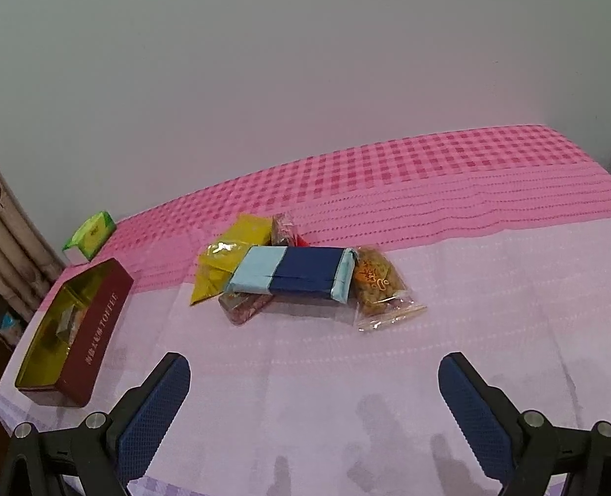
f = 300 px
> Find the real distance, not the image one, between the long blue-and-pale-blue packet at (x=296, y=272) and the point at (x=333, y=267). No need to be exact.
34 millimetres
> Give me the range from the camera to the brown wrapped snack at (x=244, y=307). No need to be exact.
283 millimetres
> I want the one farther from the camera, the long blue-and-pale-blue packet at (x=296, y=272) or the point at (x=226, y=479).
the long blue-and-pale-blue packet at (x=296, y=272)
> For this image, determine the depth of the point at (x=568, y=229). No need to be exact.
231 millimetres
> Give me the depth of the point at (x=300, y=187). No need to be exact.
470 millimetres
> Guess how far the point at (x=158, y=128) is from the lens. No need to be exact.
541 millimetres
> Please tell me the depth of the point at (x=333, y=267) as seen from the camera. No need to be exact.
252 millimetres
